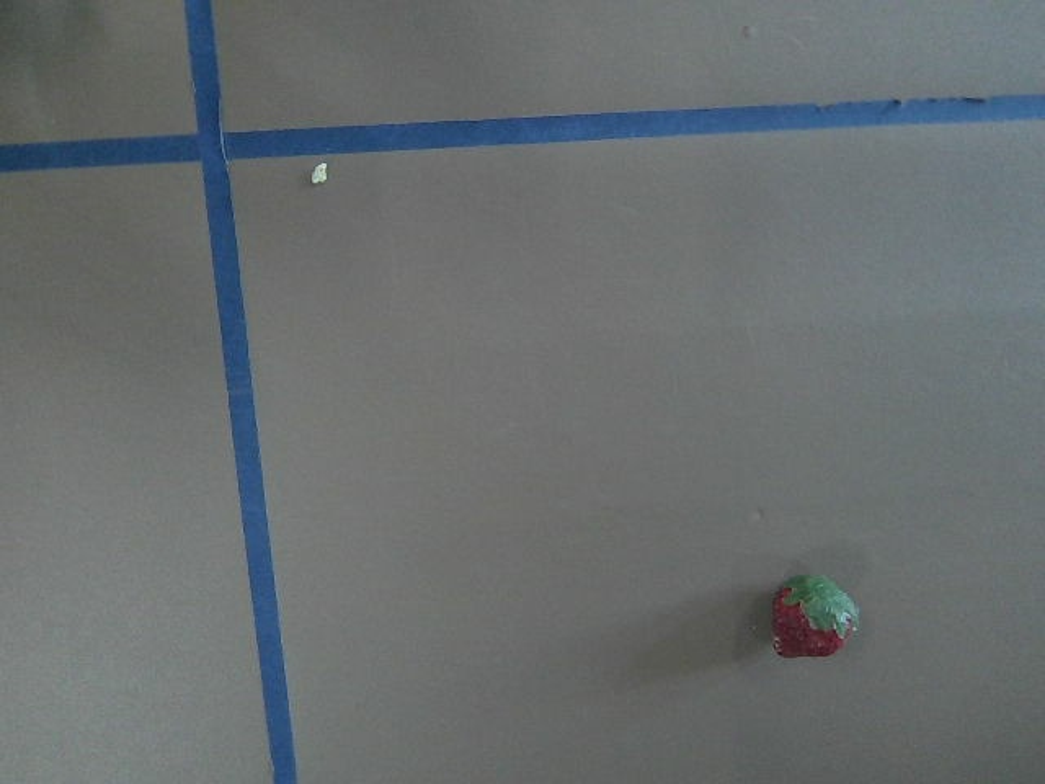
The strawberry is how far from the camera?
=> The strawberry lies at roughly 29.8 centimeters from the camera.
need width of the strawberry
=> A grasp on the strawberry requires a jaw opening of about 3.2 centimeters.
